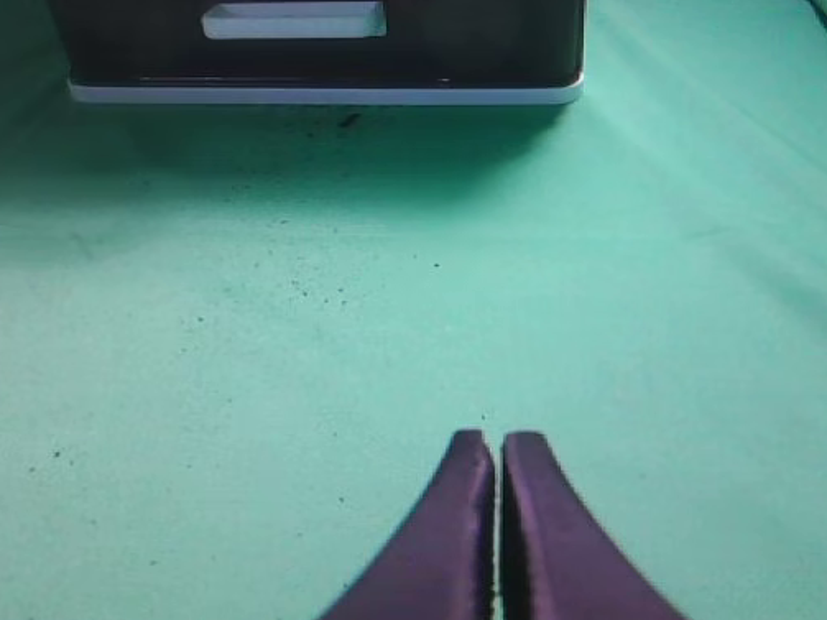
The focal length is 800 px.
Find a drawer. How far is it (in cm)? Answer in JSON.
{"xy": [479, 22], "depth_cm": 47.5}
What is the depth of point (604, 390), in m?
0.306
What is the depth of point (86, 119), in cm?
50.2
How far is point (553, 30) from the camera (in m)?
0.482
